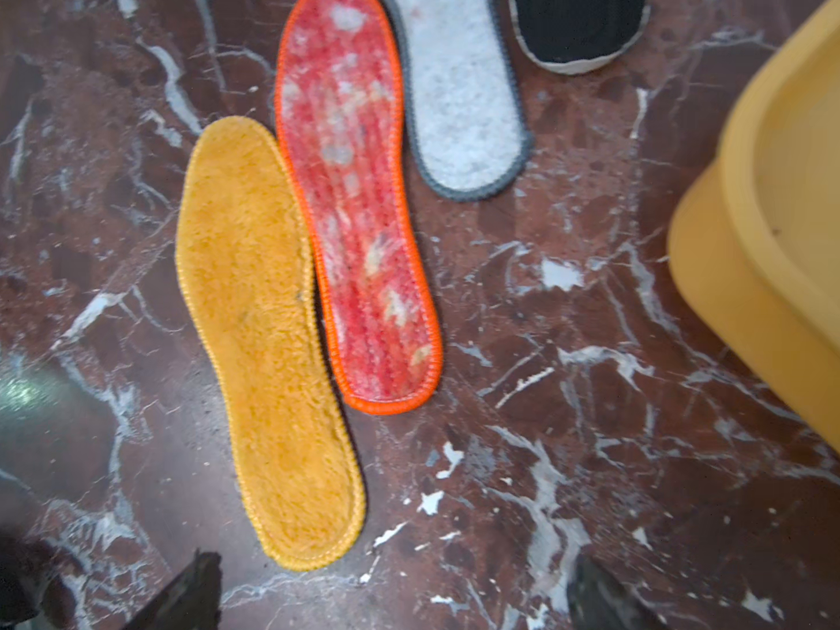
### Estimate how far from the lens the fluffy yellow-orange insole @ (x=243, y=241) is.
22.1 cm

### Teleop here, how wide is the fluffy yellow-orange insole @ (x=243, y=241) so I can set the jaws?
6.1 cm

### What is the maximum extent of the fluffy yellow-orange insole @ (x=243, y=241)?
24.0 cm

